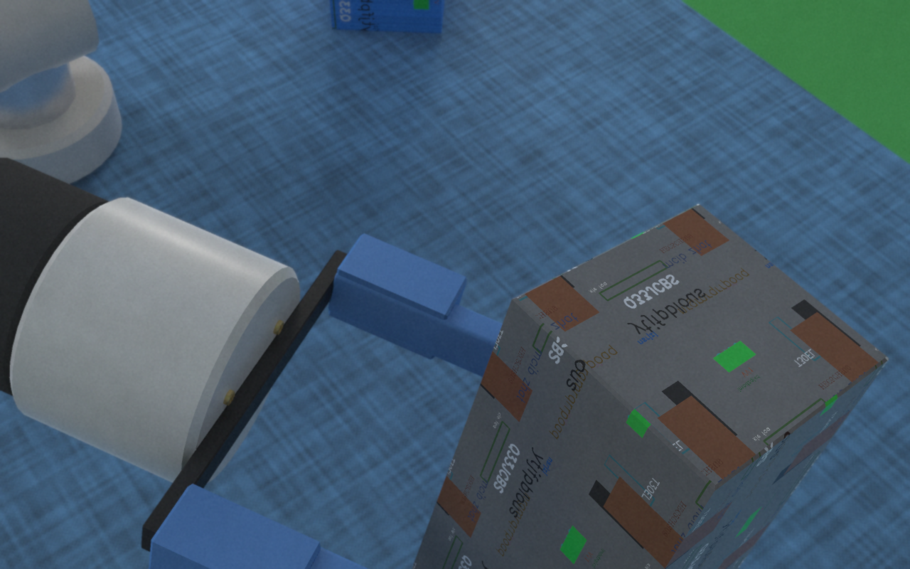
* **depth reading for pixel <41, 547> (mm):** 562
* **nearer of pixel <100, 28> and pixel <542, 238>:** pixel <542, 238>
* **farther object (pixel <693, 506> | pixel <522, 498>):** pixel <522, 498>
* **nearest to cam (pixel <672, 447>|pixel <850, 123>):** pixel <672, 447>
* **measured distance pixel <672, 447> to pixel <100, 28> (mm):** 637
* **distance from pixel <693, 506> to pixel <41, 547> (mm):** 385
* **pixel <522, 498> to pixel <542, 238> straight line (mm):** 371
